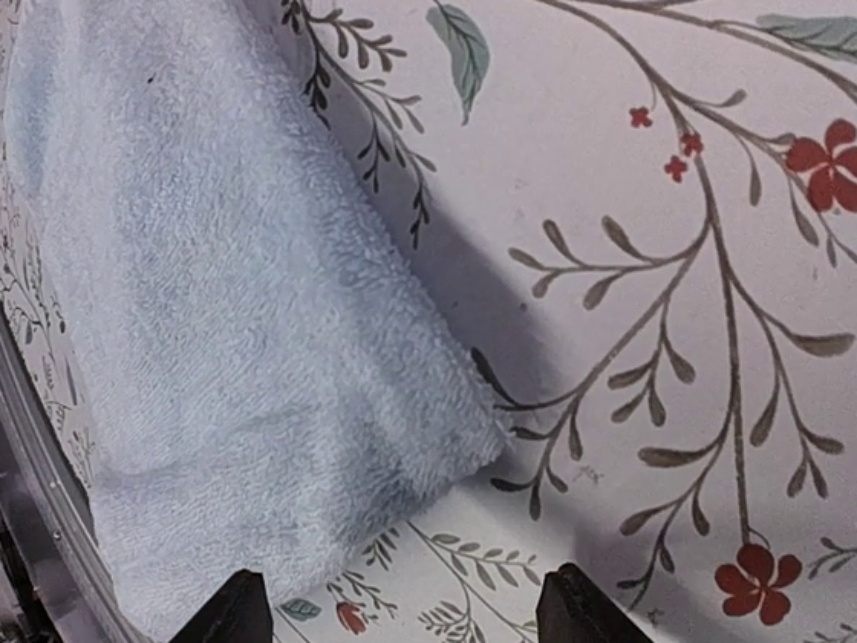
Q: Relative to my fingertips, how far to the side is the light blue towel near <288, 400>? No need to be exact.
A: Left 3 cm.
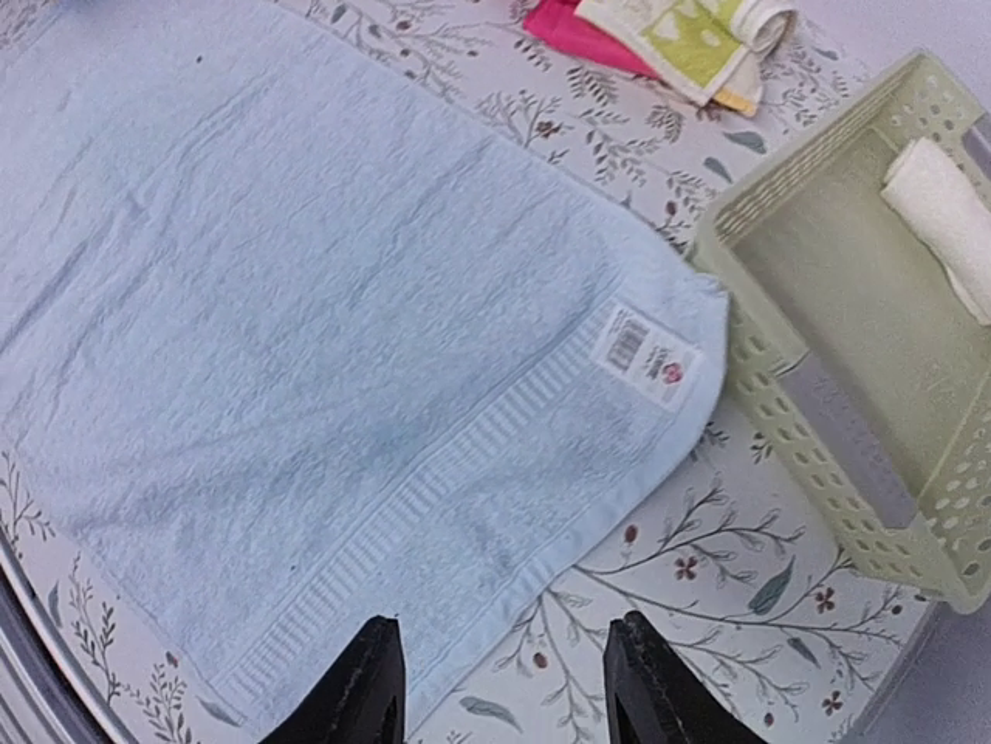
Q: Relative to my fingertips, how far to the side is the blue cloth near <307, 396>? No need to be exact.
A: Left 9 cm.
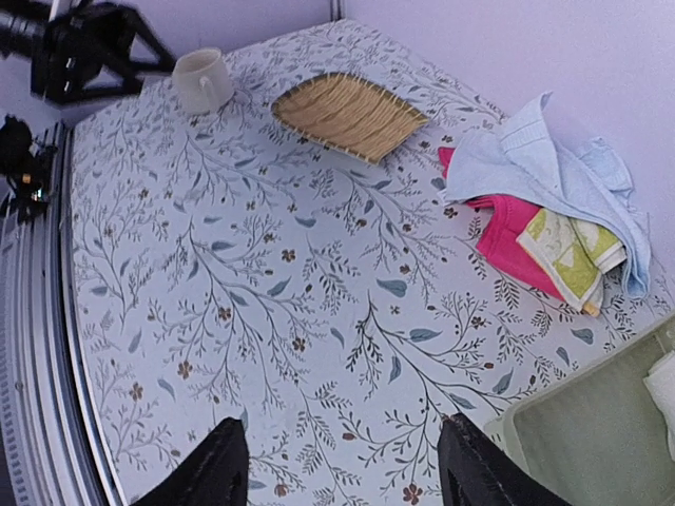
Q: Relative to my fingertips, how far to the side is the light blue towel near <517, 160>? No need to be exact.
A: Right 21 cm.
